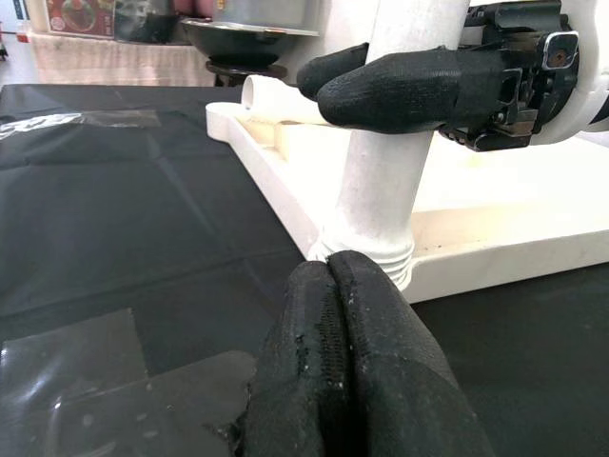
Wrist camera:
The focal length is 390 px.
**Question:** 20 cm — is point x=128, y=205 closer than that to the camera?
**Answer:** nope

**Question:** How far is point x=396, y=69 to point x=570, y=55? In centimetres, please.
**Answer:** 6.7 cm

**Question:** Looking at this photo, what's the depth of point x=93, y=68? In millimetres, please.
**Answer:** 748 mm

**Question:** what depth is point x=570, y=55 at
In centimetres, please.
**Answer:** 13.4 cm

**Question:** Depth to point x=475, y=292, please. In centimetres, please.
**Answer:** 22.6 cm

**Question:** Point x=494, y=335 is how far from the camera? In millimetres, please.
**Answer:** 199 mm

